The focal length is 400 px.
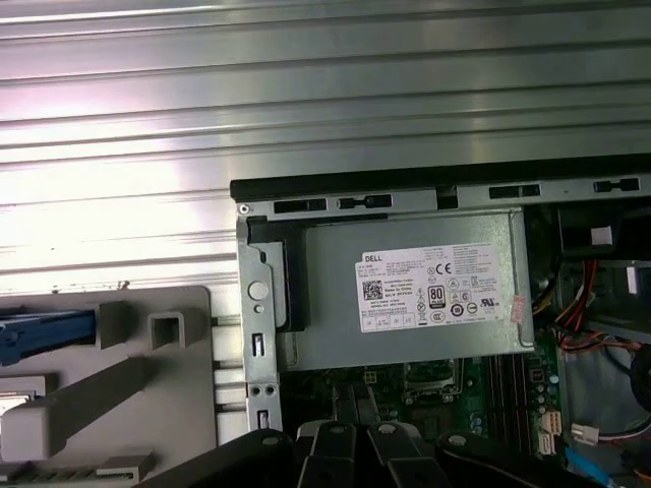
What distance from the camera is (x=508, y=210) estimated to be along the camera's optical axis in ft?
0.710

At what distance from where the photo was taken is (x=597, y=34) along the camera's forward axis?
386mm

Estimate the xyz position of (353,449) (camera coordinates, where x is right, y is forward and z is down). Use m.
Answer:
(0.007, 0.103, 0.052)

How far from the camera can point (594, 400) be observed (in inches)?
14.41

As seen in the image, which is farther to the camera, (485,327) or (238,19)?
(238,19)

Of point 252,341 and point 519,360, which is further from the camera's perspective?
point 519,360

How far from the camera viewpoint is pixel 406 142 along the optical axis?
15.00 inches

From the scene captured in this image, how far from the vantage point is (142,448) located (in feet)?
1.170

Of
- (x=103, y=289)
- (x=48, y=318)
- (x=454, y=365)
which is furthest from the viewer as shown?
(x=103, y=289)

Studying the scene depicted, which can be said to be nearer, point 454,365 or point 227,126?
point 454,365

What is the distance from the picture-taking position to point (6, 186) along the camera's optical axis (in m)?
0.376

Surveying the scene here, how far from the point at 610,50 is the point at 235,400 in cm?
48.9

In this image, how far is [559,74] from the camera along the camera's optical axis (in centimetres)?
38.5

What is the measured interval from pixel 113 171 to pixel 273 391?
11.38 inches

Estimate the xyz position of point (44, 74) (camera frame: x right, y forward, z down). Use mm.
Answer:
(-270, 381, -167)

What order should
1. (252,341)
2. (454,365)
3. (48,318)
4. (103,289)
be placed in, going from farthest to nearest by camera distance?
(103,289) → (454,365) → (48,318) → (252,341)

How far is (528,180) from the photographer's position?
0.208 metres

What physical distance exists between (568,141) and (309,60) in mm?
260

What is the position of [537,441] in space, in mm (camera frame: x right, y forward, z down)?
(186, 350, 169)

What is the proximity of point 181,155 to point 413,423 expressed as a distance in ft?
1.060

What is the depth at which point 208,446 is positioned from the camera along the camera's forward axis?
1.176 feet

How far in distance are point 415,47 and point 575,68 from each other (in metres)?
0.156

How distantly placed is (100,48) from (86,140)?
91 mm
